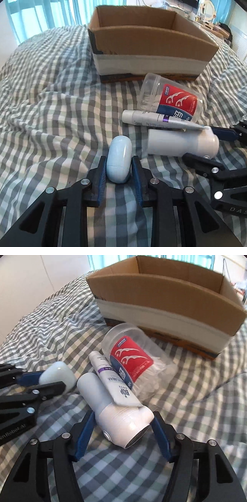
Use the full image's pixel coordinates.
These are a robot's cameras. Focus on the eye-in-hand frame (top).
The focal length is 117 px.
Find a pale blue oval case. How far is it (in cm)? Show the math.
Position in the image: (119, 157)
Opposite edges: (107, 158), (131, 160)
Span in pixels = sqrt((131 - 107)^2 + (160 - 158)^2) = 24 px
Actual span: about 2.2 cm
Depth = focal length * actual span / span in pixels = 117 * 2.2 / 24 = 10.7 cm
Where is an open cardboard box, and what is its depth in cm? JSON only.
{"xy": [147, 47], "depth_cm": 12.5}
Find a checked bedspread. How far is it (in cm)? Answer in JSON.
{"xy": [37, 114], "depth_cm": 14.9}
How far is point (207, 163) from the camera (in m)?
0.09
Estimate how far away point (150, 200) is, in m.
0.06
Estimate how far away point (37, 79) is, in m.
0.18
